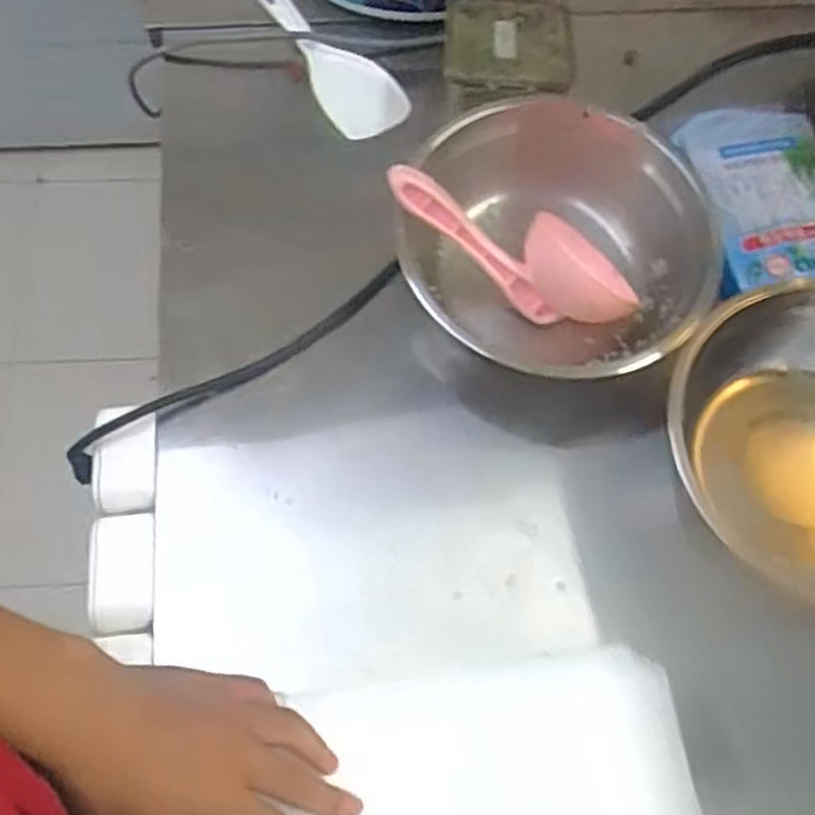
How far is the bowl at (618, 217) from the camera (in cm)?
65.1
